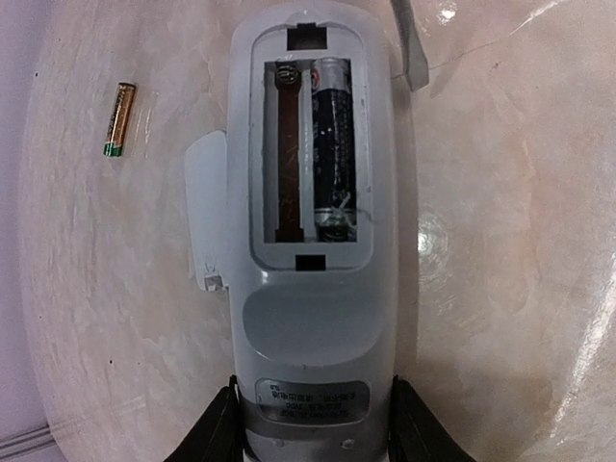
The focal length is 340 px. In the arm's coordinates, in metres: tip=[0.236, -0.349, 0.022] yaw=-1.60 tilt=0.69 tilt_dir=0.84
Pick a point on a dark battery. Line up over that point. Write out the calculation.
Dark battery: pixel (332, 95)
Going straight down, the gripper lands at: (313, 399)
Offset right in the picture ≈ 0.012 m
Offset up in the picture ≈ 0.084 m
Picture right, in the arm's axes = (cos(yaw), sin(yaw)) = (cos(-1.60), sin(-1.60)) = (-0.029, -1.000)
Picture up, in the arm's axes = (-sin(yaw), cos(yaw)) = (1.000, -0.029)
Move = offset right × picture right + offset up × picture up = 0.012 × (-0.029, -1.000) + 0.084 × (1.000, -0.029) = (0.084, -0.014) m
Goal = tip + move = (0.236, -0.349) + (0.084, -0.014) = (0.320, -0.363) m
Distance to move = √(0.084² + (-0.014)²) = 0.085 m
Lined up before moving (within 0.02 m)? 0.085 ≥ 0.02, so no
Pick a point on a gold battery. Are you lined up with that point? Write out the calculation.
Gold battery: pixel (125, 95)
Going straight down, the gripper lands at: (313, 399)
Offset right in the picture ≈ -0.125 m
Offset up in the picture ≈ 0.126 m
Picture right, in the arm's axes = (cos(yaw), sin(yaw)) = (cos(-1.60), sin(-1.60)) = (-0.029, -1.000)
Picture up, in the arm's axes = (-sin(yaw), cos(yaw)) = (1.000, -0.029)
Move = offset right × picture right + offset up × picture up = -0.125 × (-0.029, -1.000) + 0.126 × (1.000, -0.029) = (0.130, 0.121) m
Goal = tip + move = (0.236, -0.349) + (0.130, 0.121) = (0.366, -0.228) m
Distance to move = √(0.130² + 0.121²) = 0.178 m
Lined up (within 0.02 m)? 0.178 ≥ 0.02, so no
